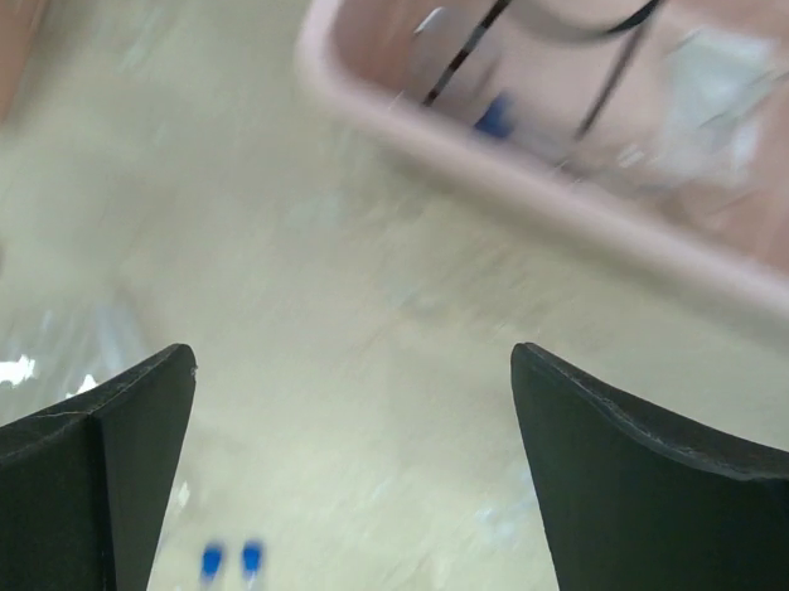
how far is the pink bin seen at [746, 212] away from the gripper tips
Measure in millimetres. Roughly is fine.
313
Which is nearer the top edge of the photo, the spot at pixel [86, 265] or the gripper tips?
the spot at pixel [86, 265]
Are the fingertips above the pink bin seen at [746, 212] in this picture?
no
